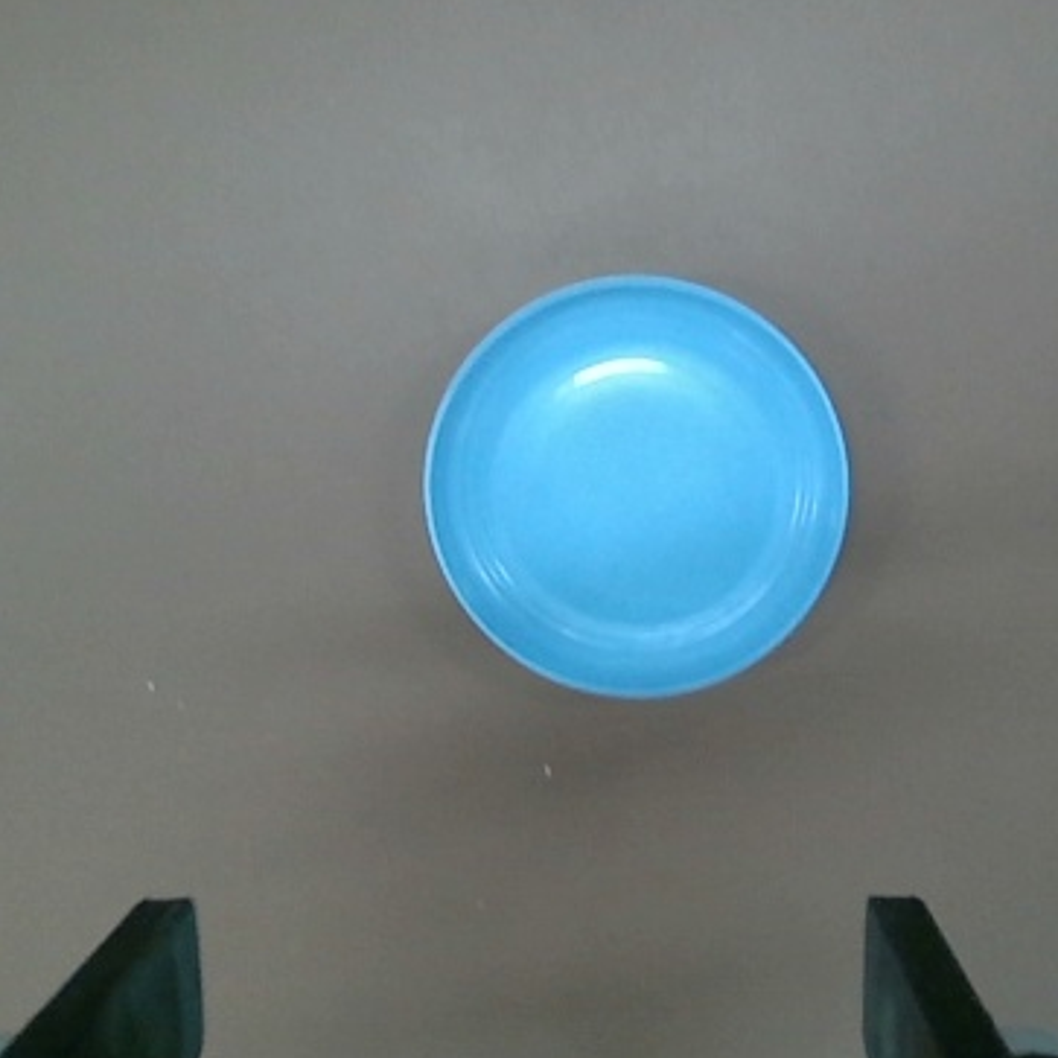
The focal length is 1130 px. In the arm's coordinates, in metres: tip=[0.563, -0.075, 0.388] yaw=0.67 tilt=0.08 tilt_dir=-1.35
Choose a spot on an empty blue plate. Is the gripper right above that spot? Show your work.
Empty blue plate: at (633, 485)
Going straight down, the gripper lands at: (614, 495)
Offset right in the picture ≈ 0.010 m
Offset up in the picture ≈ 0.005 m
Picture right, in the arm's axes = (cos(yaw), sin(yaw)) = (cos(0.67), sin(0.67)) = (0.784, 0.621)
Picture up, in the arm's axes = (-sin(yaw), cos(yaw)) = (-0.621, 0.784)
Move = offset right × picture right + offset up × picture up = 0.010 × (0.784, 0.621) + 0.005 × (-0.621, 0.784) = (0.005, 0.010) m
New position = tip + move = (0.563, -0.075) + (0.005, 0.010) = (0.568, -0.065) m
Distance to move = √(0.005² + 0.010²) = 0.011 m
Lined up (within 0.02 m)? 0.011 < 0.02, so yes
